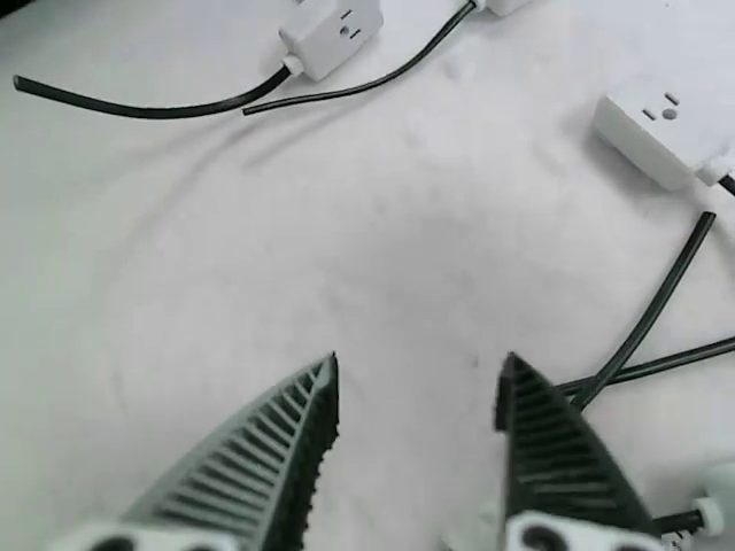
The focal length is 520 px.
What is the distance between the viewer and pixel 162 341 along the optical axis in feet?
0.721

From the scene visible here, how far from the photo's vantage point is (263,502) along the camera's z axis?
88 millimetres

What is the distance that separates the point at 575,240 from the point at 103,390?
0.657 feet

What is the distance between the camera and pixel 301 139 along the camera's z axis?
0.226 m

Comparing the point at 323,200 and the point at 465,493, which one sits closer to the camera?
the point at 465,493

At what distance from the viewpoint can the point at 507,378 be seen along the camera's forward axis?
12.0 centimetres

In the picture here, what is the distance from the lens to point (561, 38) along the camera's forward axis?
21.9cm

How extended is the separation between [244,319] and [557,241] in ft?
0.422

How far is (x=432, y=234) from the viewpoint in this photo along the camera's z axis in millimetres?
210

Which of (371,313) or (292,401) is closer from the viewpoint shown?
(292,401)

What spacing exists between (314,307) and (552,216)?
0.101 m

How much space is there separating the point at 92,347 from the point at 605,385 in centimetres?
20.5

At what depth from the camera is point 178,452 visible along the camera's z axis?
207 millimetres

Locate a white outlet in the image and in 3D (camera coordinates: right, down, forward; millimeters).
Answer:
(333, 29), at (-10, -104, 228)

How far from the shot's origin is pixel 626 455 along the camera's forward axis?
0.184 meters

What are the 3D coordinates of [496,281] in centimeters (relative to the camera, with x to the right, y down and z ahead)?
(5.4, 0.5, 20.2)

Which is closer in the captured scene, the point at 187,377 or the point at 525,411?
the point at 525,411

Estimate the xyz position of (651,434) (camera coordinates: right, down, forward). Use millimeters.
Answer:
(104, 58, 185)
